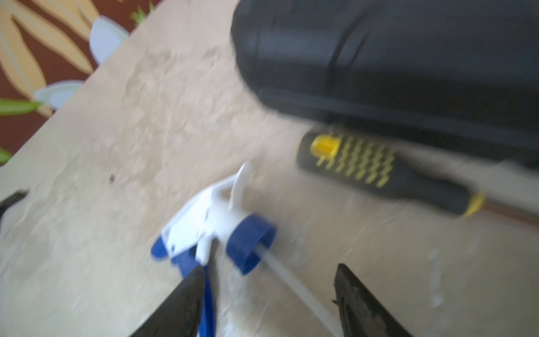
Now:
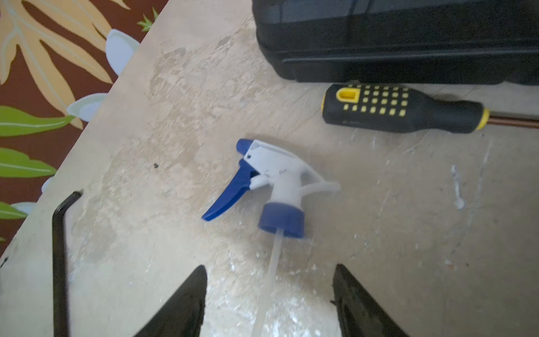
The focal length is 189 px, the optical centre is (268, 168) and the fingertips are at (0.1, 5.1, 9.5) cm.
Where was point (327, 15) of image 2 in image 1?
[306, 60]
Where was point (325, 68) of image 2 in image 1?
[305, 109]
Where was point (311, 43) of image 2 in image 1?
[290, 82]
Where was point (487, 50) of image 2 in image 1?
[480, 133]
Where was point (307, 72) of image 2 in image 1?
[287, 107]
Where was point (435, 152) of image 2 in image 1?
[416, 228]
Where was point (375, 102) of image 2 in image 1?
[354, 162]
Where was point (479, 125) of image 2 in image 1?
[468, 211]
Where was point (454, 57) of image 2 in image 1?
[444, 133]
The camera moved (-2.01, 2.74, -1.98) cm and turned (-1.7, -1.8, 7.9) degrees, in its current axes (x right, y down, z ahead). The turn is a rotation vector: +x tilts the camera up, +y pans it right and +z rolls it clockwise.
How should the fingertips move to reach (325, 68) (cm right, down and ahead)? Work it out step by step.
Same point in image 1: (305, 109)
Lens distortion: small, but non-square pixels can throw off triangulation
Depth ≈ 14.3 cm
Right of the camera ≈ 4.3 cm
Down from the camera ≈ -7.0 cm
From the fingertips = (right, down, depth) - fingertips = (4.3, -7.0, 14.3) - (0.1, 5.1, 9.5) = (4.2, -12.1, 4.8) cm
Would closing now pinch that exact spot? no
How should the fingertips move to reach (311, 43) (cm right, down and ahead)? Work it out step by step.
Same point in image 1: (290, 82)
Lens distortion: small, but non-square pixels can throw off triangulation
Depth ≈ 12.9 cm
Right of the camera ≈ 2.9 cm
Down from the camera ≈ -7.9 cm
From the fingertips = (right, down, depth) - fingertips = (2.9, -7.9, 12.9) - (0.1, 5.1, 9.5) = (2.8, -13.0, 3.4) cm
Would closing now pinch that exact spot? no
